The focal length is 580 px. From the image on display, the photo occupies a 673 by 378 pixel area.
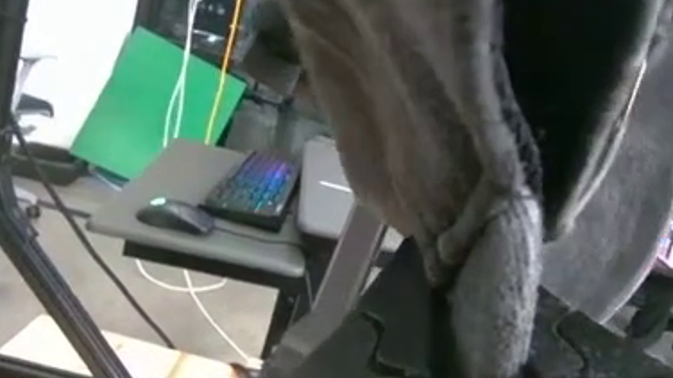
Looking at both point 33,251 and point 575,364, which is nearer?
point 575,364

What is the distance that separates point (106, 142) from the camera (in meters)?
3.601

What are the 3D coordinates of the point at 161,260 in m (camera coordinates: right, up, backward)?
(-0.289, -0.119, -1.013)

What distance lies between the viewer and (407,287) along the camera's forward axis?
82 mm

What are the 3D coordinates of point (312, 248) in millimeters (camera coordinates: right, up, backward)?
(-41, -108, -1086)

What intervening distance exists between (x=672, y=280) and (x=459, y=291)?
2.777 meters

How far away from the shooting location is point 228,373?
810 mm

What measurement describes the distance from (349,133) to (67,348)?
0.785 m

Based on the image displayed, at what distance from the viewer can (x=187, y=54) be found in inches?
136.88

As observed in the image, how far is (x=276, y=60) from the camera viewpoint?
1.099 feet

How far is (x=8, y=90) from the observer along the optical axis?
55.2 centimetres

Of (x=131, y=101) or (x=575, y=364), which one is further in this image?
(x=131, y=101)

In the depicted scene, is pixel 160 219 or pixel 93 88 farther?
pixel 93 88

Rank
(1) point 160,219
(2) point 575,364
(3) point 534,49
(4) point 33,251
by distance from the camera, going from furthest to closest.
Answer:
(1) point 160,219 > (4) point 33,251 > (3) point 534,49 > (2) point 575,364

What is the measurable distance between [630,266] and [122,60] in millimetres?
3716

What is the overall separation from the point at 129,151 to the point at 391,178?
3699mm

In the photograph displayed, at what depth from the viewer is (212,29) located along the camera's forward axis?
3714 mm

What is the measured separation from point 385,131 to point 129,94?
3.679 metres

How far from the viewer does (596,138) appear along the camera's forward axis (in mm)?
79

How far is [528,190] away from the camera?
0.246ft

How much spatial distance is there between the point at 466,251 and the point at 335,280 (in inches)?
21.50

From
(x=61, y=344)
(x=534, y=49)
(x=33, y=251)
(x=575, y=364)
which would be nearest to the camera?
(x=575, y=364)

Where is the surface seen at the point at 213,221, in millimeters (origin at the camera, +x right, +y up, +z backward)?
(-223, -58, -1106)
